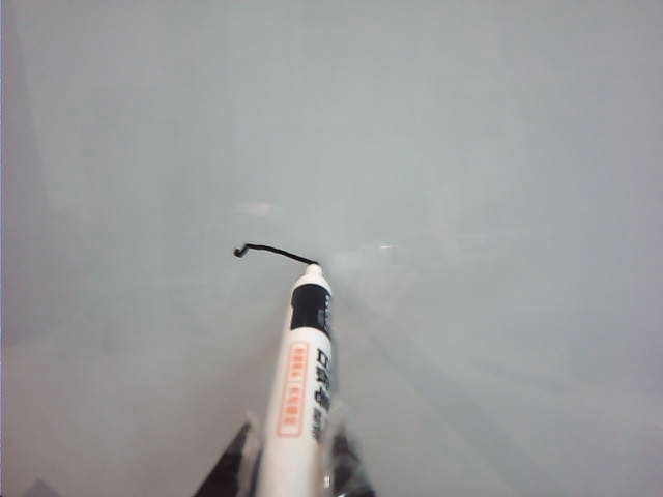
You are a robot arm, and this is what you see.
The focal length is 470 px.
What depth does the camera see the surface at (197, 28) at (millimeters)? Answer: The z-distance from the camera to the surface at (197, 28) is 209mm.
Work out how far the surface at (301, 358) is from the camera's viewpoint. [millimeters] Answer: The image puts the surface at (301, 358) at a depth of 123mm.
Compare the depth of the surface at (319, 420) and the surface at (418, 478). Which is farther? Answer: Of the surface at (319, 420) and the surface at (418, 478), the camera is farther from the surface at (418, 478).
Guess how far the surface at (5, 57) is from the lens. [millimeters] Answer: The distance between the lens and the surface at (5, 57) is 263mm.
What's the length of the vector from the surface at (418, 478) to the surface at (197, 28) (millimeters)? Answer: The estimated distance from the surface at (197, 28) to the surface at (418, 478) is 222mm.
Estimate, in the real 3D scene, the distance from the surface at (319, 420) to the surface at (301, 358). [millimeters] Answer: The actual distance between the surface at (319, 420) and the surface at (301, 358) is close to 20mm.
